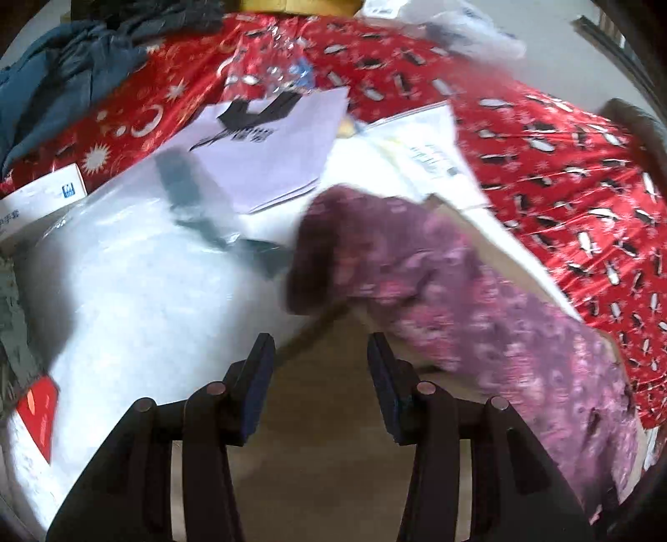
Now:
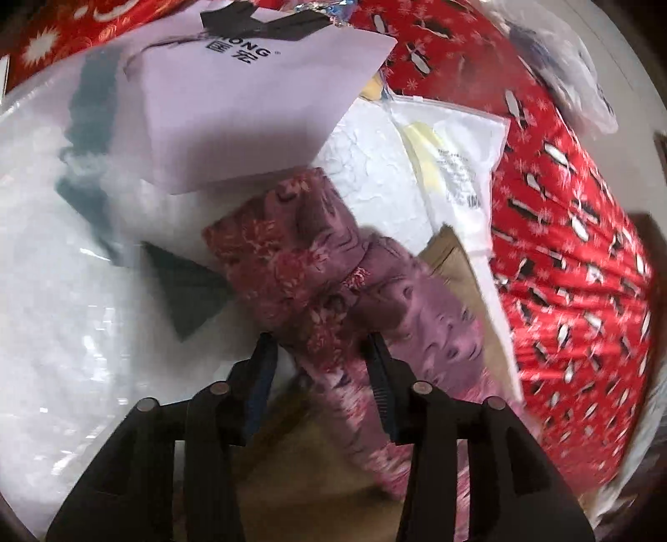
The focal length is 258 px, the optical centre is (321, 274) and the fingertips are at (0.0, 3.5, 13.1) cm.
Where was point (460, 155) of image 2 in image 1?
[428, 144]
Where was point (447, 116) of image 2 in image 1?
[405, 122]
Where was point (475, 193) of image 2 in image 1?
[452, 165]
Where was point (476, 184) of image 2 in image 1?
[449, 159]
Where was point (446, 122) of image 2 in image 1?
[407, 126]
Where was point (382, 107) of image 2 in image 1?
[360, 138]
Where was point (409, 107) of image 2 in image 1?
[379, 129]
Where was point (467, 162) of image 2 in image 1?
[434, 147]
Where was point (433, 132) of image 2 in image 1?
[401, 138]
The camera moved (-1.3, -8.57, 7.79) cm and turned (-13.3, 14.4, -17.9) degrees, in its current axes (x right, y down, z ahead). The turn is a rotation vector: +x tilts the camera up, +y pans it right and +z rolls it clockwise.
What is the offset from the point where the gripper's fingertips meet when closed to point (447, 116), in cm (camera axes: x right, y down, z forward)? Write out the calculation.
In image 1: (405, 122)
Lens distortion: large, but it has little effect on this depth
Without the rotation = (405, 122) rotated by (13.3, -14.4, 17.9) degrees = (401, 73)
Parallax in x = 401 − 447 = -46 px
Pixels from centre = 401 − 321 = 80 px
Depth = (focal length × move right − pixels from centre × move ahead) / parallax = (258 × (-1.3) − 80 × 7.79) / (-46) = (-335.4 − 623.2) / (-46) = -958.6 / (-46) = 20.8 cm
Right of the camera ≈ 13.0 cm
Down from the camera ≈ -16.4 cm
Offset = (right, down, depth) − fingertips = (13.0, -16.4, 20.8) − (0.0, 3.5, 13.1) = (13.0, -19.9, 7.7) cm
Is that point where the fingertips would close? no
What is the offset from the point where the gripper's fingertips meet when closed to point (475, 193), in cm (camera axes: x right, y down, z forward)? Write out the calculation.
In image 1: (452, 165)
Lens distortion: too large to triangulate
Depth ≈ 24.1 cm
Right of the camera ≈ 17.2 cm
Down from the camera ≈ -9.1 cm
Offset = (right, down, depth) − fingertips = (17.2, -9.1, 24.1) − (0.0, 3.5, 13.1) = (17.2, -12.6, 11.0) cm
Is that point where the fingertips would close? no
